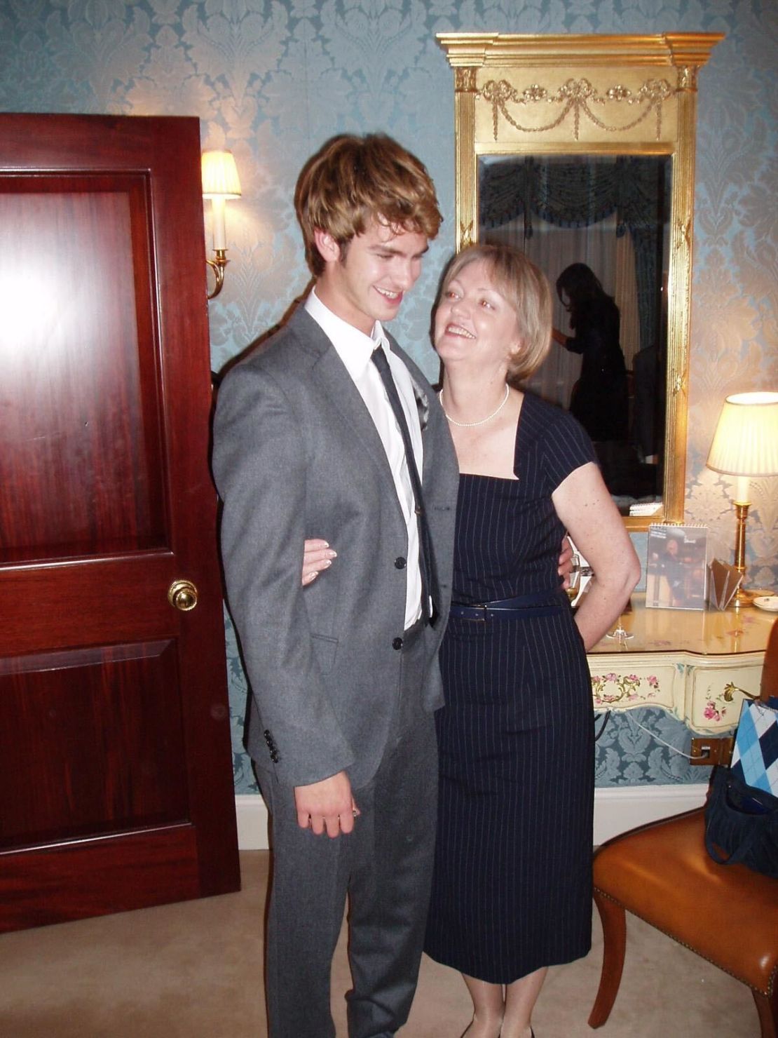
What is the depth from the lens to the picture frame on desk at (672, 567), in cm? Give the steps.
Edges: (675, 525), (675, 609)
Actual span parallel to the image plane ≈ 24.9 cm
Span in the image = 609 - 525 = 84 px
Focal length ≈ 870 px
Depth = focal length × actual span / span in the image = 870 × 24.9 / 84 = 257.9 cm
